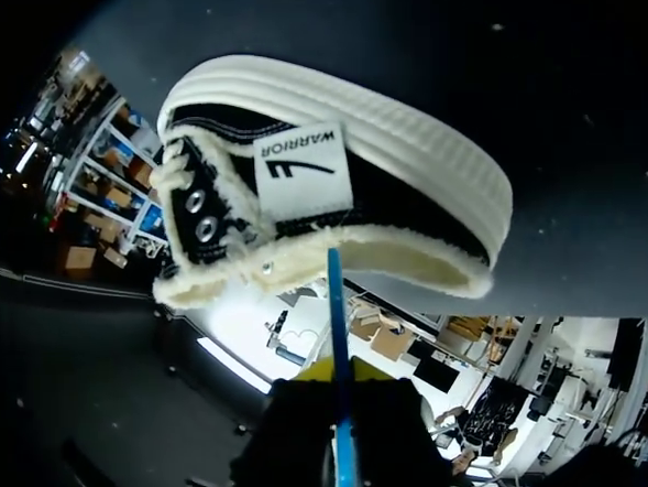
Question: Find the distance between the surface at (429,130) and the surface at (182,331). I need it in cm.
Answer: about 480.5 cm

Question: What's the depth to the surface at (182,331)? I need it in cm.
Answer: about 360.8 cm

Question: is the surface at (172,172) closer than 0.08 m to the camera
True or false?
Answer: false

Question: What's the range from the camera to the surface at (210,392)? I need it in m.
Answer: about 2.887 m

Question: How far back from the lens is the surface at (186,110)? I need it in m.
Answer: about 0.105 m

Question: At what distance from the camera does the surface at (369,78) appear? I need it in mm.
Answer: about 78 mm

